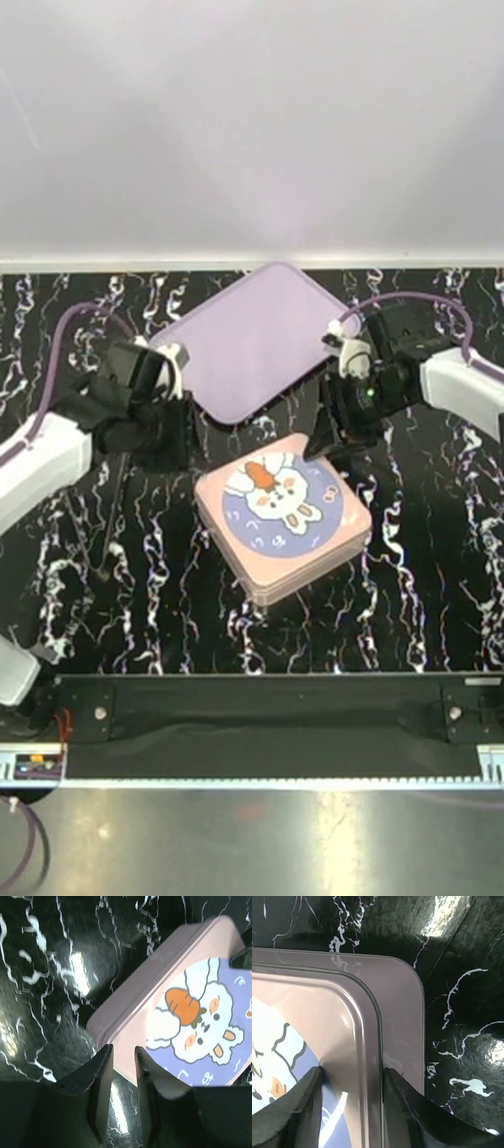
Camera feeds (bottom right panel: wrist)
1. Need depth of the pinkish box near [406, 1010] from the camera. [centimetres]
15.8 centimetres.
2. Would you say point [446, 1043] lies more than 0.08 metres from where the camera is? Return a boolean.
True
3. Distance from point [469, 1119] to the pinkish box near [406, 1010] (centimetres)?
7.8 centimetres.
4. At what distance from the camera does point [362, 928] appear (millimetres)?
178 millimetres.
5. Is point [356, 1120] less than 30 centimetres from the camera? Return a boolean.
True
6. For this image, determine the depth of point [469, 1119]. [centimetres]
18.2 centimetres.
